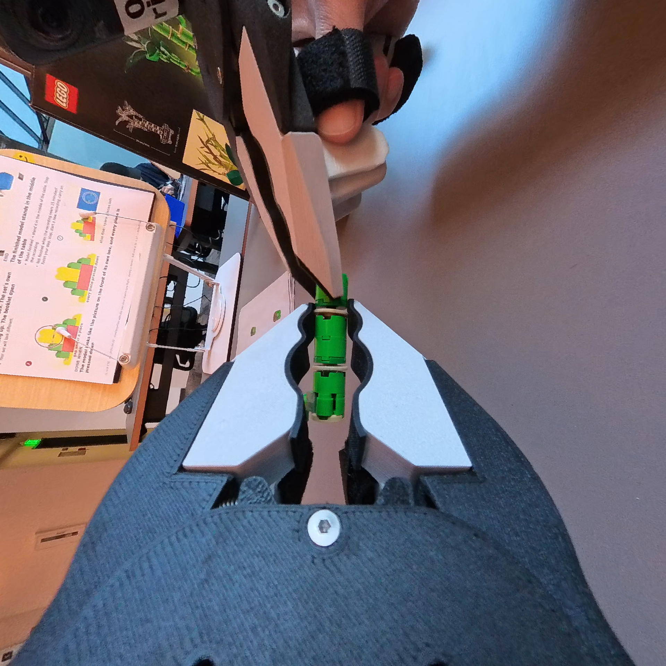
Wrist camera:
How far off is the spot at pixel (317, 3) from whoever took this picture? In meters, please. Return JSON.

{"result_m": 0.109}

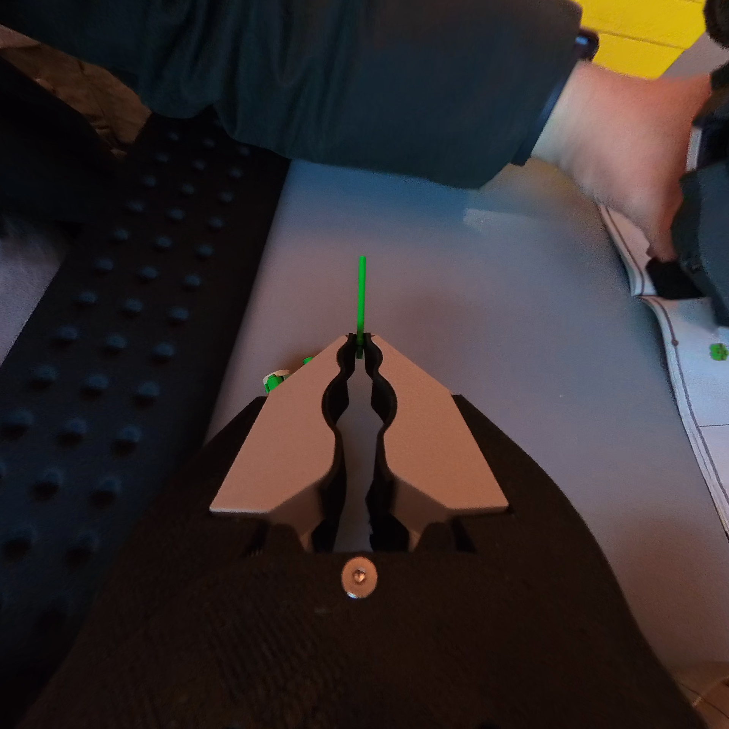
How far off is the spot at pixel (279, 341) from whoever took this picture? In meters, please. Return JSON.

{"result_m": 0.188}

